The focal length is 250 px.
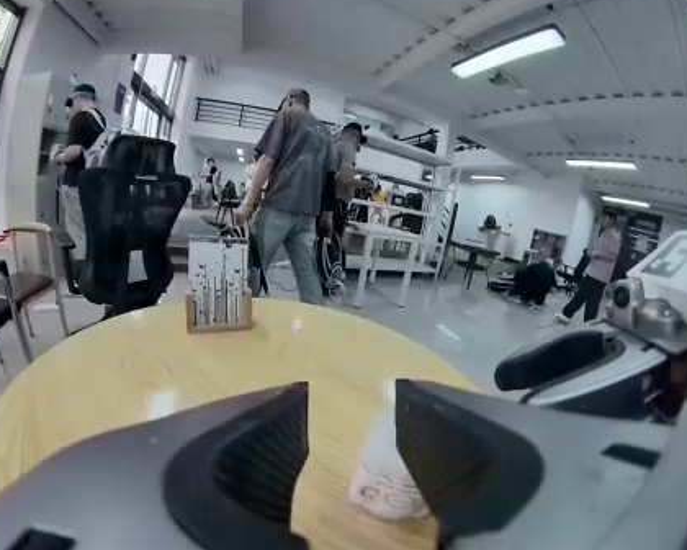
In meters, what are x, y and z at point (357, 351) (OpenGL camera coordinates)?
(0.022, -0.123, -0.389)

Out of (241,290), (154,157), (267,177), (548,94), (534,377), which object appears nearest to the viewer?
(534,377)

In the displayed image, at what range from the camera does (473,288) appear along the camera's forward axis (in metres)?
3.783

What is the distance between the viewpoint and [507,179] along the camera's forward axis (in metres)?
5.066

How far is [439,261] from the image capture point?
3922 millimetres

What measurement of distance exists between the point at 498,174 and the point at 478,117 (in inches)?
83.40

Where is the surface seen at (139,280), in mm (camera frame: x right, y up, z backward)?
(-1012, -39, -1031)

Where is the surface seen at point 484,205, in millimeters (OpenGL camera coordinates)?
(3422, 1660, -5320)

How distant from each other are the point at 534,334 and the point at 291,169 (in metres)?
2.984

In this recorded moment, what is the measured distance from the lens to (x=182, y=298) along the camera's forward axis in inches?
75.91

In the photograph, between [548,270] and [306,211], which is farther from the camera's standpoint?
[548,270]

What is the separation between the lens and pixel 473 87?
2.653 meters

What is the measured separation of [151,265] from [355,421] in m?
1.295

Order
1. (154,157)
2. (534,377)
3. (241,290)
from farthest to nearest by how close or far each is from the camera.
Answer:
(154,157)
(241,290)
(534,377)

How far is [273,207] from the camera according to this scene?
1369 mm

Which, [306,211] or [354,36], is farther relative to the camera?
[354,36]

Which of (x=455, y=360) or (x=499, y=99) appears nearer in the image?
(x=455, y=360)

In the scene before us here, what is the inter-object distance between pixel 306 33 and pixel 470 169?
454.4 cm

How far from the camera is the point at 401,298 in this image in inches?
101.46

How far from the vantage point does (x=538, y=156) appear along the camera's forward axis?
417.1 centimetres

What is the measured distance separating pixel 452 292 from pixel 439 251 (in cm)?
107.5

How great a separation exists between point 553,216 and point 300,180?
19.696 feet

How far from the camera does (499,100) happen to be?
2757 mm
